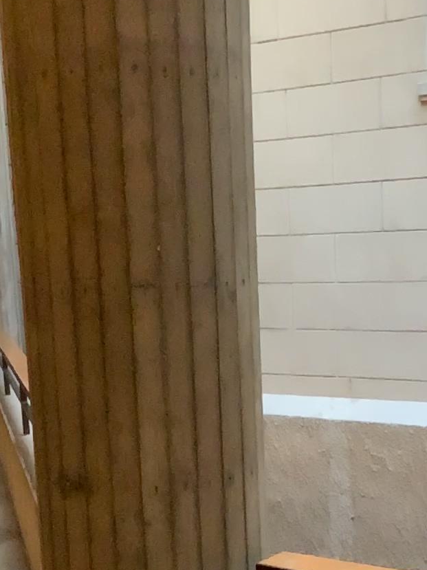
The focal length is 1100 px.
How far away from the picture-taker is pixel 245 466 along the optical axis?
2.41 m

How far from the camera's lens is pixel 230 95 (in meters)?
2.43

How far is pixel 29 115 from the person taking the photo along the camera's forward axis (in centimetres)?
237

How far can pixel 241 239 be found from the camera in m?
2.42

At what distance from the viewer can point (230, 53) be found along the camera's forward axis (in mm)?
2430

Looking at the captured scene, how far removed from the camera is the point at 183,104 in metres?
2.28

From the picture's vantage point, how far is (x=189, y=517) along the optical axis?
2.33m

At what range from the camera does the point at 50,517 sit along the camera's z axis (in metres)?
2.34

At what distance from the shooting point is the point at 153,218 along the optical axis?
7.49 ft

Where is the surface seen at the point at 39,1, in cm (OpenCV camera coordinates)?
(-35, -57, 232)

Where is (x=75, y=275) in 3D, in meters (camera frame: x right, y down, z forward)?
(-0.29, -0.02, 2.30)

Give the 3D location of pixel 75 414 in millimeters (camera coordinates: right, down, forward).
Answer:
(-293, 276, 2322)
